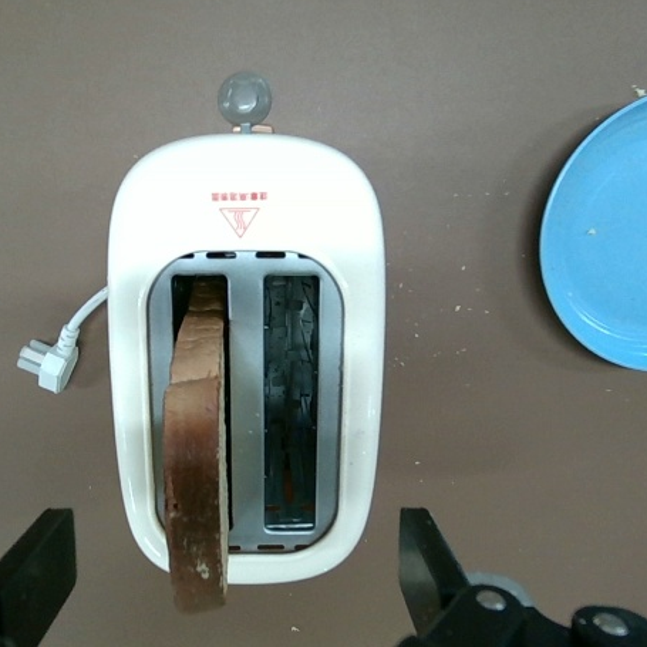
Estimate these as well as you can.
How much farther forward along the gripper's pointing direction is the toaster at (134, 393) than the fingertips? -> approximately 9.1 cm
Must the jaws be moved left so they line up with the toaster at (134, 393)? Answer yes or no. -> yes
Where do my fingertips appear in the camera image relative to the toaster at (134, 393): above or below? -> below
